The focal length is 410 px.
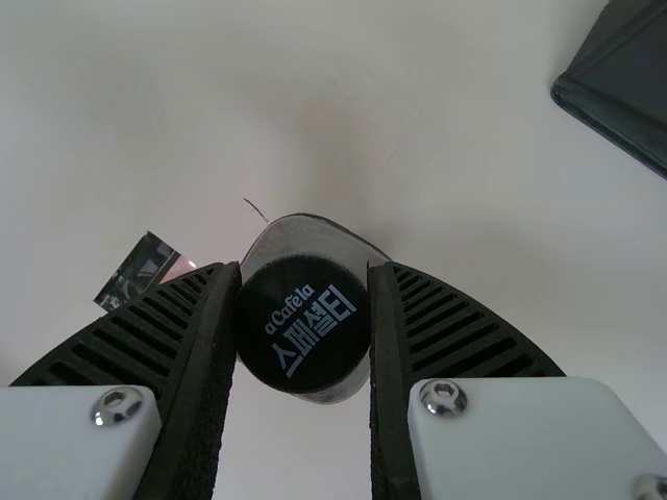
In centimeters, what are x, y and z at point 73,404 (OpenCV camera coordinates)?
(-4.0, 2.4, 6.2)

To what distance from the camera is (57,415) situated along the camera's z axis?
0.198ft

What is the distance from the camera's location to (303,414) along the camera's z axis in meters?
0.27

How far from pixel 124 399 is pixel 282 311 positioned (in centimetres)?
4.9

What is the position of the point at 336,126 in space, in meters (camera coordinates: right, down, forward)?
(0.001, -0.083, 0.277)

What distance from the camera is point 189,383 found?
7.4 centimetres

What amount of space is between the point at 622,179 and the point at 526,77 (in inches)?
3.75

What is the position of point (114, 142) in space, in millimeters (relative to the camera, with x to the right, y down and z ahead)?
(-151, -74, 278)

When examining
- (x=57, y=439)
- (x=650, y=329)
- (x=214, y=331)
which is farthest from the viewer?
(x=650, y=329)

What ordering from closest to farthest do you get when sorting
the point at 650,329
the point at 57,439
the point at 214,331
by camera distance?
the point at 57,439
the point at 214,331
the point at 650,329

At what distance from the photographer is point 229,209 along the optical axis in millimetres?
274

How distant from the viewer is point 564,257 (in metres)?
0.27

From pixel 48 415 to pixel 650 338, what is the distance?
330 mm

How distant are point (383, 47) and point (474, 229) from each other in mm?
140

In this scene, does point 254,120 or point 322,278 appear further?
point 254,120

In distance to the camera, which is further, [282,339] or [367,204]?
[367,204]

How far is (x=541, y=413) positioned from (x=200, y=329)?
0.07 m

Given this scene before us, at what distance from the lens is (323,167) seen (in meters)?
0.28

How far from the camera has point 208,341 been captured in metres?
0.09

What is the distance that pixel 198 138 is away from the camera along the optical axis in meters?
0.28

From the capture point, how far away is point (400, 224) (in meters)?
0.27

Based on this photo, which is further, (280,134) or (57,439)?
(280,134)

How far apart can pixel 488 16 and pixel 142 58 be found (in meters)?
0.24
